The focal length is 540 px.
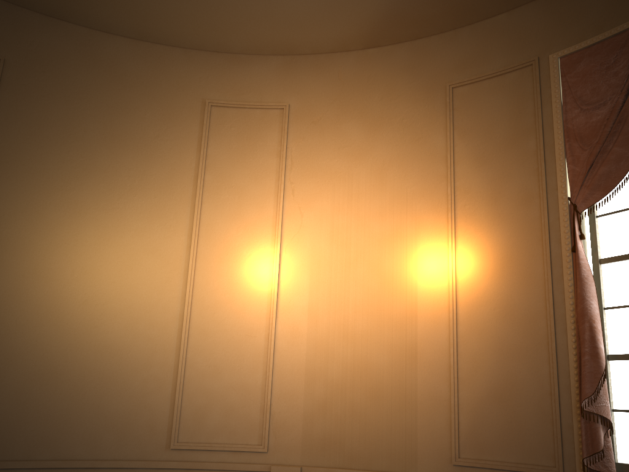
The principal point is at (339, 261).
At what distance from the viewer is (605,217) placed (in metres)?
3.60

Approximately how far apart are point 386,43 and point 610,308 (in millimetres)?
2742

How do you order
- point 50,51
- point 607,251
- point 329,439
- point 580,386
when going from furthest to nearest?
1. point 50,51
2. point 329,439
3. point 607,251
4. point 580,386

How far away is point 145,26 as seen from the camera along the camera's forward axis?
4.46 meters

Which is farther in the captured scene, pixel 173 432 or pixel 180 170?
pixel 180 170

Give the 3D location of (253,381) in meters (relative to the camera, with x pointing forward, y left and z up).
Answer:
(4.11, 0.65, -0.91)

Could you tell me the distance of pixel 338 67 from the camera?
15.3ft

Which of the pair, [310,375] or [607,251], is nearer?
[607,251]

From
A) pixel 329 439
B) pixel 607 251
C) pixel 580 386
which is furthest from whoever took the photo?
pixel 329 439

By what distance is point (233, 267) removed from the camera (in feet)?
14.2

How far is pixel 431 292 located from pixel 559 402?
1.11 metres

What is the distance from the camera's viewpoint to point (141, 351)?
4088 mm

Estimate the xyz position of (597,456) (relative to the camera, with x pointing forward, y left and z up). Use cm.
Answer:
(312, -148, -112)

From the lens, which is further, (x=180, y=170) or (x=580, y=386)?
(x=180, y=170)

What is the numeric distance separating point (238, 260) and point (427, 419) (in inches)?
74.0

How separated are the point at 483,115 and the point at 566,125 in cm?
63

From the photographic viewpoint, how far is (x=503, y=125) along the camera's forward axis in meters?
3.95

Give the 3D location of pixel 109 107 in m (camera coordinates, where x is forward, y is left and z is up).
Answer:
(4.42, 1.87, 1.25)

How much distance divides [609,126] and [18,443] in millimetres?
4397

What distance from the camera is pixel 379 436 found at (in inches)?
151

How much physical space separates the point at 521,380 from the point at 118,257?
10.0 feet

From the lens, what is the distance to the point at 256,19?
4.33 m

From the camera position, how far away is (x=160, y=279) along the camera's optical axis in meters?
4.23
